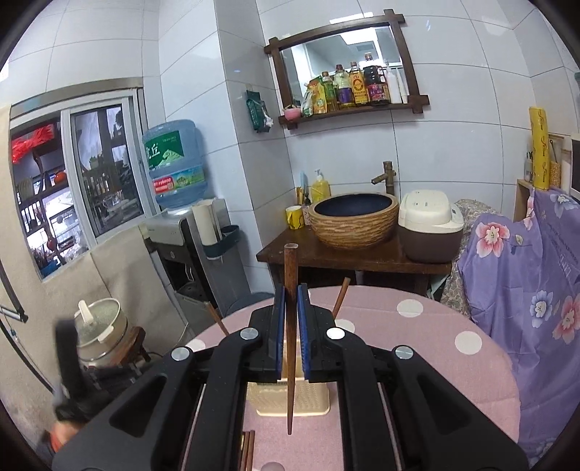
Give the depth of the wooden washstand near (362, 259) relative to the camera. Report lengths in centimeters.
76.2 cm

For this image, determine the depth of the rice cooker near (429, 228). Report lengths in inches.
22.3 in

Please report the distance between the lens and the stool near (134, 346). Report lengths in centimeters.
48.5 cm

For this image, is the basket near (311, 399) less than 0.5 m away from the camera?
yes

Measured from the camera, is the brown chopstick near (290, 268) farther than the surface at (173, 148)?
no

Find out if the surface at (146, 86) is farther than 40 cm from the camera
yes

